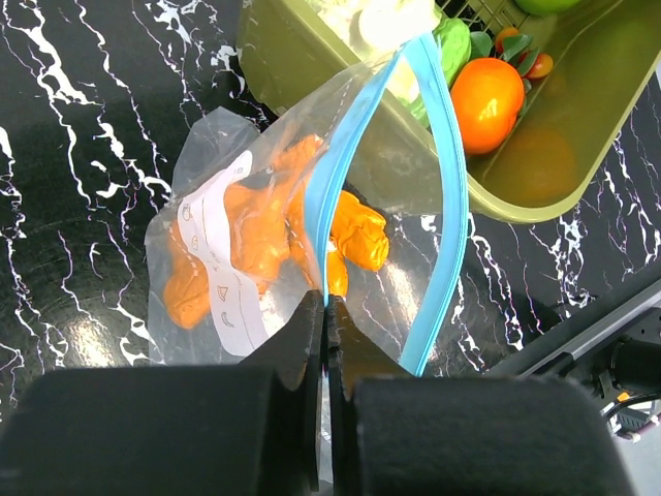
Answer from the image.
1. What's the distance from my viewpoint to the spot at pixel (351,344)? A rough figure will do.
4 in
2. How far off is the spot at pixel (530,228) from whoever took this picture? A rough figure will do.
18 in
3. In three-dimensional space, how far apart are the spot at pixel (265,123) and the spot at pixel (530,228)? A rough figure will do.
13 in
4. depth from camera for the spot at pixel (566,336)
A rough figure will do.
19 in
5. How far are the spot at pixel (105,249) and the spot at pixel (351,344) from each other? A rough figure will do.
11 in
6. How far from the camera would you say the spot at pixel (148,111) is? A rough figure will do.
13 in
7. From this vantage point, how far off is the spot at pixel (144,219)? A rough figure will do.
13 in
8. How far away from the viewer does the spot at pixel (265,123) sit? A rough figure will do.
14 in
